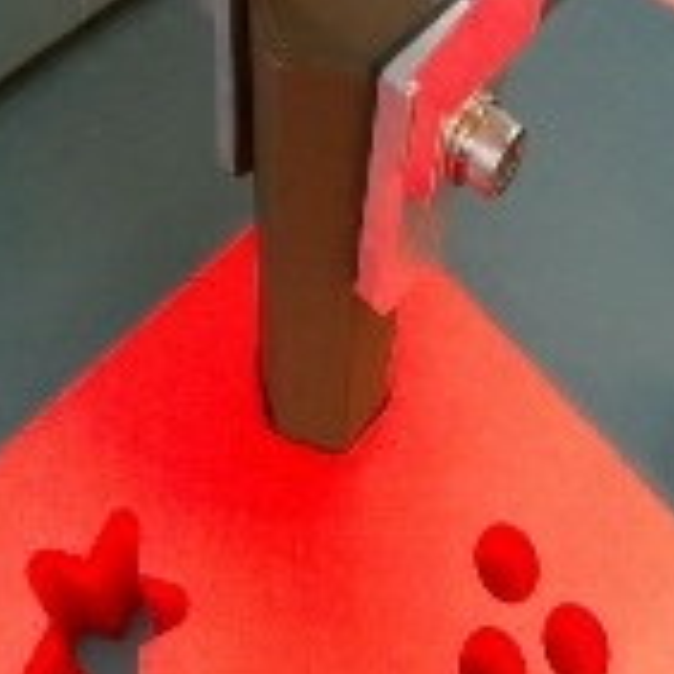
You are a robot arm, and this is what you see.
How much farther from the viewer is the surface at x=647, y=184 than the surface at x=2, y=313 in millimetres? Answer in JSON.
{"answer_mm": 53}
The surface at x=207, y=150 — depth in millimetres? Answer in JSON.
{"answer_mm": 289}
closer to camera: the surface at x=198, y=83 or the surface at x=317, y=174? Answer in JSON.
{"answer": "surface at x=317, y=174"}
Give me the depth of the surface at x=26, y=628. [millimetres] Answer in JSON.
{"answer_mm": 160}
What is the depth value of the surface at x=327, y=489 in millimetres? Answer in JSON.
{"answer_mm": 181}
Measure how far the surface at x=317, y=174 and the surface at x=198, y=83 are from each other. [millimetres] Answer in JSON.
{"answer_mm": 191}
